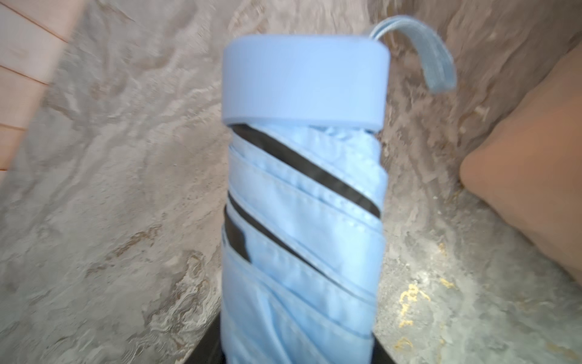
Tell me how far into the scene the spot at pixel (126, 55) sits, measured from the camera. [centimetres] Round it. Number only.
23
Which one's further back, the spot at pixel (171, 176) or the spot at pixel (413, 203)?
spot at pixel (171, 176)
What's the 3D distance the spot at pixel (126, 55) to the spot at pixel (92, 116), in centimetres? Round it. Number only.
8
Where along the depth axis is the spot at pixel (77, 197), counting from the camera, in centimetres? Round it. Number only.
24
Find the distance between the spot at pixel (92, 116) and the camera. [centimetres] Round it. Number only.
24
